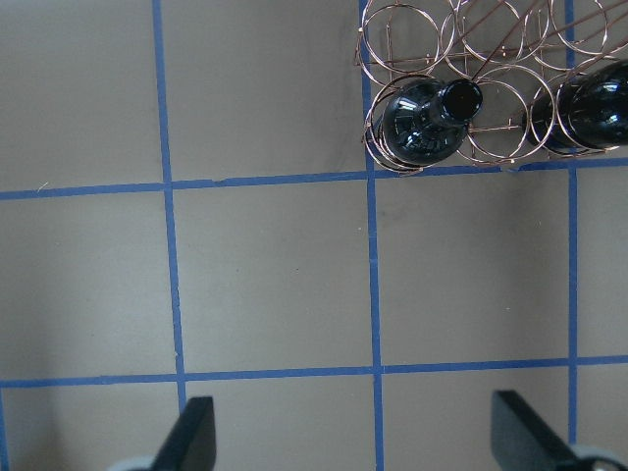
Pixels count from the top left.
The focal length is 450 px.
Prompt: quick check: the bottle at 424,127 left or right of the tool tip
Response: right

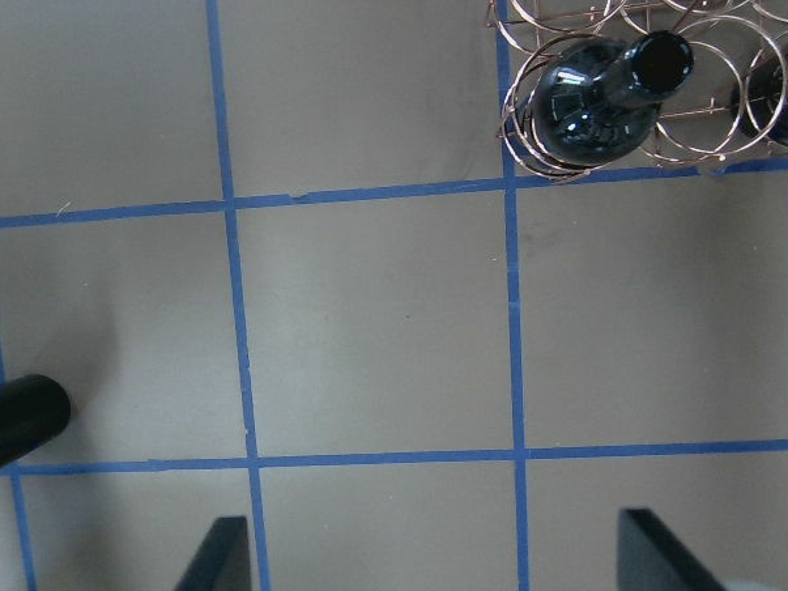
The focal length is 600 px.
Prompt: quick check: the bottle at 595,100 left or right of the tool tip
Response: right

